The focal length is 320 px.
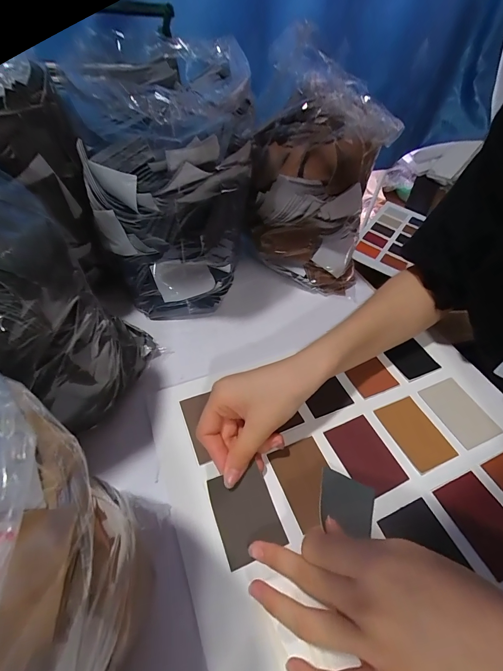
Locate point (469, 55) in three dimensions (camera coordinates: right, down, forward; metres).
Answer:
(1.008, -1.294, 1.458)

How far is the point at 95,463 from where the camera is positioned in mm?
265

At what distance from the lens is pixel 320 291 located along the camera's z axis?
17.71 inches

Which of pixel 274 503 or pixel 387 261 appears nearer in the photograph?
pixel 274 503

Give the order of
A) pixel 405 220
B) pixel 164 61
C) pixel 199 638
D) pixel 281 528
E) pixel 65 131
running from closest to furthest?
1. pixel 199 638
2. pixel 281 528
3. pixel 65 131
4. pixel 164 61
5. pixel 405 220

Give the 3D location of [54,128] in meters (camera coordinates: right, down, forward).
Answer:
(-0.178, -0.186, 0.284)

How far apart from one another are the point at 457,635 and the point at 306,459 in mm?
143

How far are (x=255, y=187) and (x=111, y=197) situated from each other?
16.5 centimetres

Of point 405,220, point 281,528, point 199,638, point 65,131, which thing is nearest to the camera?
point 199,638

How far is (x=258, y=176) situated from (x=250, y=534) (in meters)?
0.37

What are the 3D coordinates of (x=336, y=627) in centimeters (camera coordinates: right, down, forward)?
(4.9, 16.8, 18.1)

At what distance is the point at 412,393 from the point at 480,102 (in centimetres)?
194.0

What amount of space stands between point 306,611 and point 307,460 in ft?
0.36

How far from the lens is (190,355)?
0.37 meters

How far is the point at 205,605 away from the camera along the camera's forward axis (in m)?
0.21

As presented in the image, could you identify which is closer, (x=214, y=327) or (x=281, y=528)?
(x=281, y=528)

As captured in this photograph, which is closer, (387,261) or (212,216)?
(212,216)

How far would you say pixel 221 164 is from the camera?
0.30 metres

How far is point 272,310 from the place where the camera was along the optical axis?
1.413 feet

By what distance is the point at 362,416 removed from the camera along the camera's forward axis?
0.32 metres

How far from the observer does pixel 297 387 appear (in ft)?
0.86

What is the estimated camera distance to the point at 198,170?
282 mm
